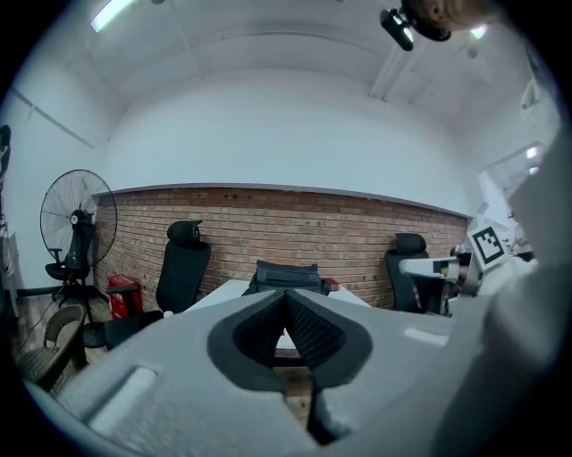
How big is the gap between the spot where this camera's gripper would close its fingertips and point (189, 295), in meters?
0.855

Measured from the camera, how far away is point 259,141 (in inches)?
34.68

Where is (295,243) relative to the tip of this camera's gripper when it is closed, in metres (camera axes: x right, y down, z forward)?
(0.058, 0.063, 0.850)

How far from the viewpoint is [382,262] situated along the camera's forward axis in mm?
966

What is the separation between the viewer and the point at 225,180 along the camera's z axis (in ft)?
2.783

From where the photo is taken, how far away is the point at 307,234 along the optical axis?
3.188 ft

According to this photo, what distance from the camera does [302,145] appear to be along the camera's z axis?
884mm

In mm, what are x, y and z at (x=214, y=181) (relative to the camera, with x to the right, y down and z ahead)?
(-493, -316, 846)

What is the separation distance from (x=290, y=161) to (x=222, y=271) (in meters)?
0.930

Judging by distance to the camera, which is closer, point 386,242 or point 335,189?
point 335,189

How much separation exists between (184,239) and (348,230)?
115.1cm

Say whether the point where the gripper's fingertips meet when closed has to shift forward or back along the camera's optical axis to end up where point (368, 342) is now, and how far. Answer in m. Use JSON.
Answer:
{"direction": "back", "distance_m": 0.070}

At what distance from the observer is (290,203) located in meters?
0.995

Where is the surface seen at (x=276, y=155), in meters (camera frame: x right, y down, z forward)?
(-0.067, -0.498, 0.873)

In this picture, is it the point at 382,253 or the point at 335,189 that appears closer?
the point at 335,189

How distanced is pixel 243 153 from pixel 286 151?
30.6 centimetres

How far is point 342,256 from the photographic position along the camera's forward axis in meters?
0.961

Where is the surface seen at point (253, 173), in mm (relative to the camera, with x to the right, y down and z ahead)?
(-221, -361, 858)

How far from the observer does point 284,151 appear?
87.7cm

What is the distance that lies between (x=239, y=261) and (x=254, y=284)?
1.325 ft

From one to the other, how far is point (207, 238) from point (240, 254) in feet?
0.951

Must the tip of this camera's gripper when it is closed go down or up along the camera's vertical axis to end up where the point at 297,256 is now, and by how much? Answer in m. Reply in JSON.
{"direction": "down", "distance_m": 0.159}

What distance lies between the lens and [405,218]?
1.026 m

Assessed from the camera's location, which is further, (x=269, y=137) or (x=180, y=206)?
(x=180, y=206)

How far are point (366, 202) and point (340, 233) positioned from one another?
1.207ft
